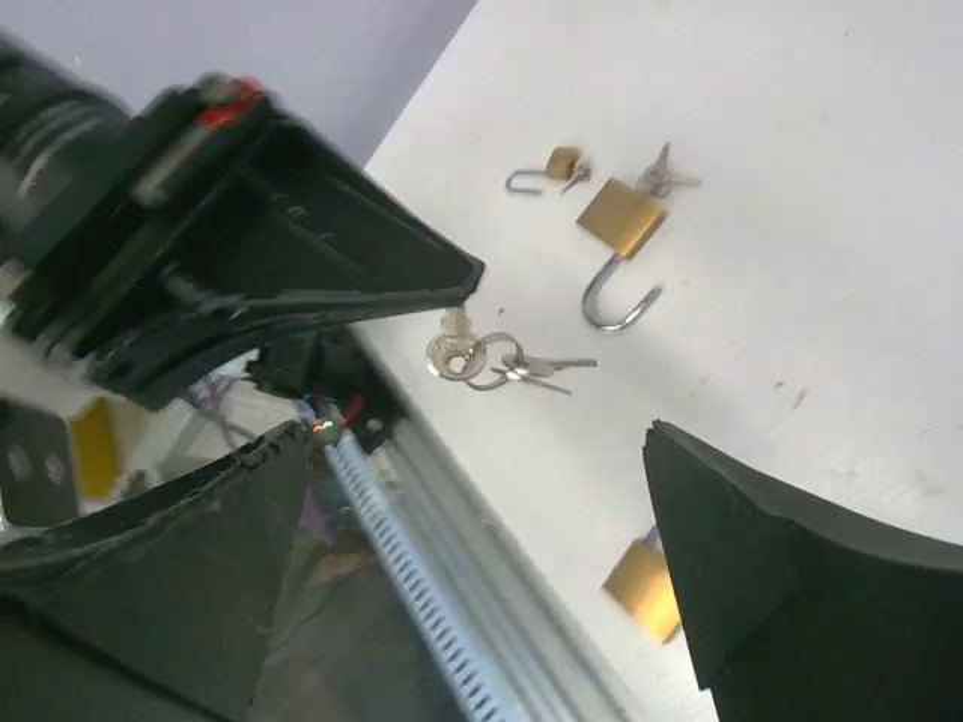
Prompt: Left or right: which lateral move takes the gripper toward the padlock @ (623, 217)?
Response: right

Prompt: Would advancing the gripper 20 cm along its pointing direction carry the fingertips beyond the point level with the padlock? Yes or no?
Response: no

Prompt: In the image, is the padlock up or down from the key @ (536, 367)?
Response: up

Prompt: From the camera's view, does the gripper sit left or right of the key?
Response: left

